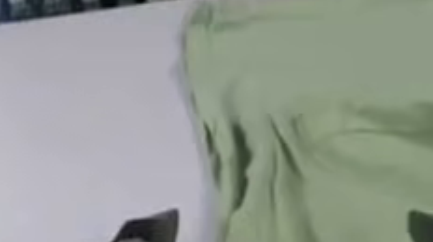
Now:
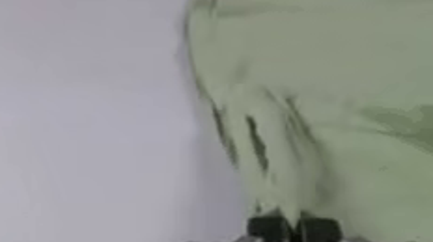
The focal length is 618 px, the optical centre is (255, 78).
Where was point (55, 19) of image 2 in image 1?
[44, 71]
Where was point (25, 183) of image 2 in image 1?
out of view
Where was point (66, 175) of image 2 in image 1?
out of view
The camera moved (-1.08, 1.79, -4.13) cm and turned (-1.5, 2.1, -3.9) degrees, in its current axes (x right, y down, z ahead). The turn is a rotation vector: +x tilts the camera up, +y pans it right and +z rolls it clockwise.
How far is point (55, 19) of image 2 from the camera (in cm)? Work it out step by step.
In image 1: (44, 71)
Lens distortion: small
Corrected for the turn = (44, 71) rotated by (1.5, -2.1, 3.9) degrees = (20, 39)
Parallax in x = 20 − 55 = -35 px
Pixels from centre = 20 − 255 = -235 px
Depth = (focal length × move right − pixels from centre × move ahead) ÷ parallax = (618 × (-1.08) − (-235) × (-4.13)) ÷ (-35) = (-667.44 − 970.55) ÷ (-35) = -1637.99 ÷ (-35) = 46.8 cm
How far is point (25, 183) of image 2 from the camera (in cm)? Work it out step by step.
In image 1: out of view, so can't triangulate
Estimated depth ≈ 29.7 cm
